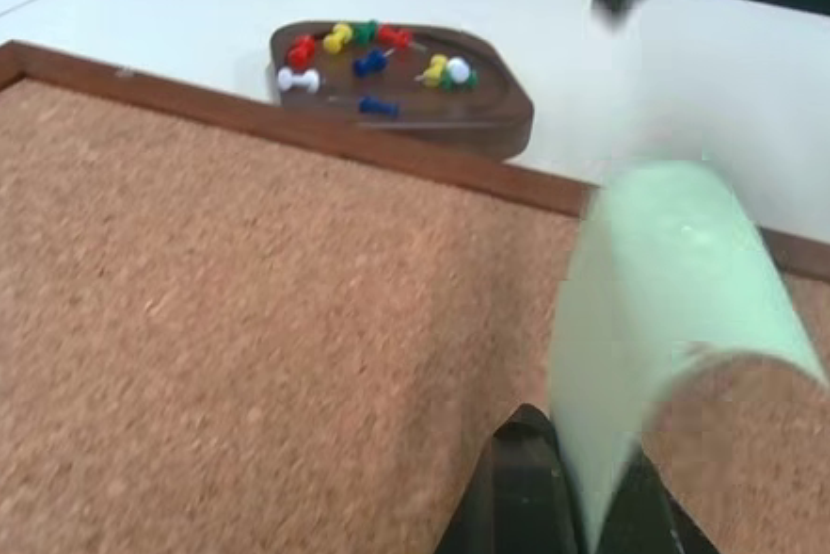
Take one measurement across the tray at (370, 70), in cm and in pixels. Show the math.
True span ≈ 9.8 cm
Opposite edges: (269, 47), (533, 108)
Apparent span = √((533 - 269)² + (108 - 47)²) = 271 px
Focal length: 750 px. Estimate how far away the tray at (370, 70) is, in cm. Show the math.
Distance = focal length · true span / apparent span = 750 · 9.8 / 271 = 27.1 cm
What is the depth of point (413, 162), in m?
0.218
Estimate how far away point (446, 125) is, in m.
0.244
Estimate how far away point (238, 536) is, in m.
0.123
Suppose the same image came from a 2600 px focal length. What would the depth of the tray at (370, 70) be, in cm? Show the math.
Distance = focal length · true span / apparent span = 2600 · 9.8 / 271 = 94.0 cm
